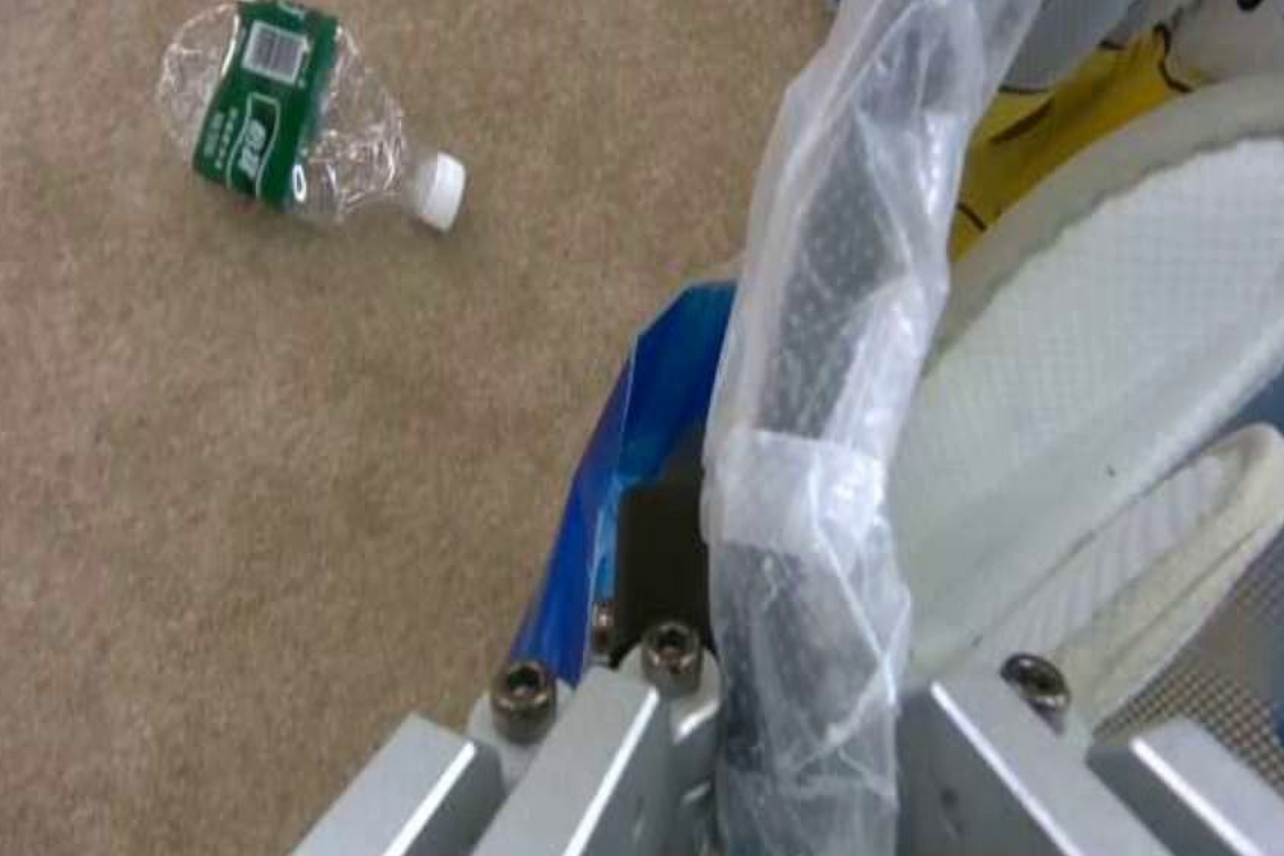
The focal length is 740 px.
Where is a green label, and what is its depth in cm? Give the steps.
Position in the image: (259, 124)
Opposite edges: (217, 87), (318, 114)
Size in the image = sqrt((318 - 217)^2 + (114 - 87)^2) = 105 px
Real size ≈ 5.4 cm
Depth = focal length * real size / size in the image = 740 * 5.4 / 105 = 38.1 cm
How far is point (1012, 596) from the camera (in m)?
0.16
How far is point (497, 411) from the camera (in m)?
0.41
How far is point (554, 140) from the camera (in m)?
0.47
